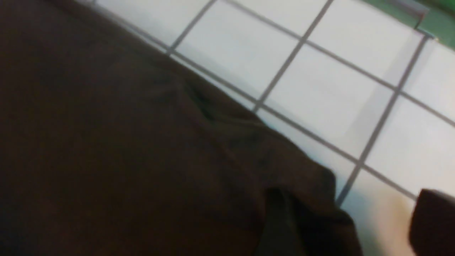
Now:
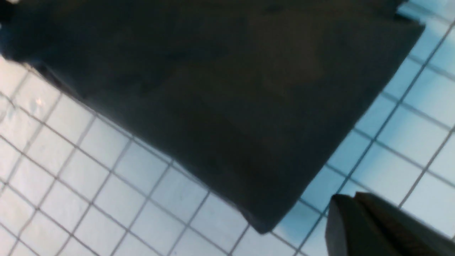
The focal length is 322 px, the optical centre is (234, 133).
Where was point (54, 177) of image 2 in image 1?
out of view
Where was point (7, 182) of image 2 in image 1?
out of view
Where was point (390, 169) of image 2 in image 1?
out of view
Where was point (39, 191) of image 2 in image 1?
out of view
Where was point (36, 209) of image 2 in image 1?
out of view
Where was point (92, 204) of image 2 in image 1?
out of view
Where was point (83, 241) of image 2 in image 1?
out of view
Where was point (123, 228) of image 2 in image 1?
out of view
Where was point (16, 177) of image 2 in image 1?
out of view
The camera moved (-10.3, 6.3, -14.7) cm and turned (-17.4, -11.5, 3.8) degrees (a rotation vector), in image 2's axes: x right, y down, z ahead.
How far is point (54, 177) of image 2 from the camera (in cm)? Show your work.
In image 1: out of view, so can't triangulate
Estimated depth: about 33.6 cm
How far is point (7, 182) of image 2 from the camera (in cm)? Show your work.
In image 1: out of view, so can't triangulate
Estimated depth: about 34.8 cm
